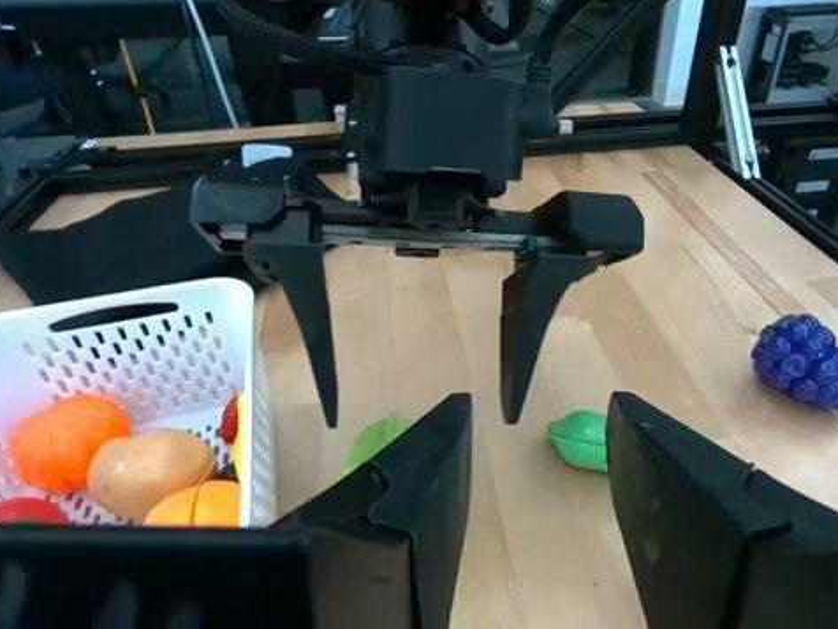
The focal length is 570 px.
### Relative to the orange ball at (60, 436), is the green vegetable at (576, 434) on the left or the right in the image?
(A) right (B) left
A

### Moving the gripper 40 centimetres ahead, are its fingertips carried past the green vegetable?
(A) No (B) Yes
B

### So if the arm pushes the gripper 7 centimetres forward, do the fingertips end up past the orange ball or not?
(A) Yes (B) No
B

